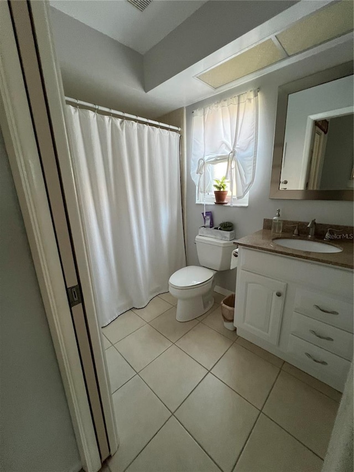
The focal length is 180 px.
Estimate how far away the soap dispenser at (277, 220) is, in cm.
154.3
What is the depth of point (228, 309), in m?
1.630
